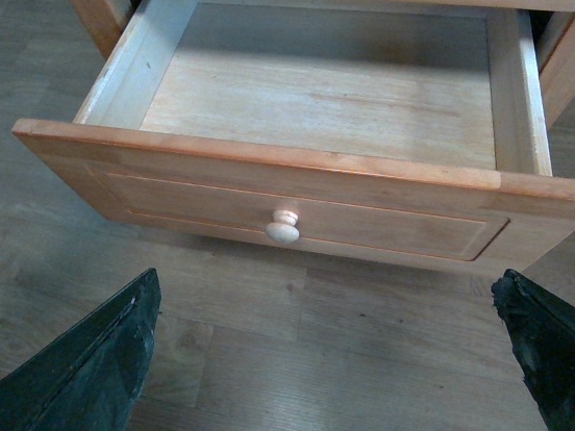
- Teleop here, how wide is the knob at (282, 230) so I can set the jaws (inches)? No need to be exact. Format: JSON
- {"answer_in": 1}
